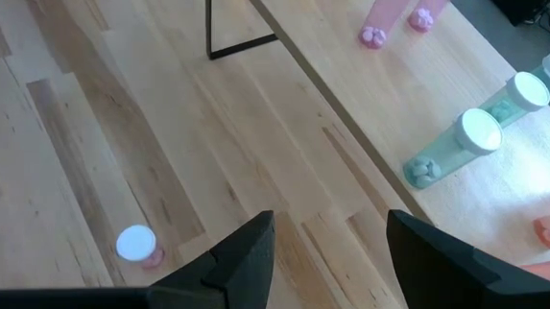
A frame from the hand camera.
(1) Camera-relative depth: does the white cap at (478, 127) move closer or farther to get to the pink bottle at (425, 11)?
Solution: Farther
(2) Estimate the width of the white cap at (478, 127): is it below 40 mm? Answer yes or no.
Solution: Yes
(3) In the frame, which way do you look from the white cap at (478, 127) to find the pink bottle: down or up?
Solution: Up
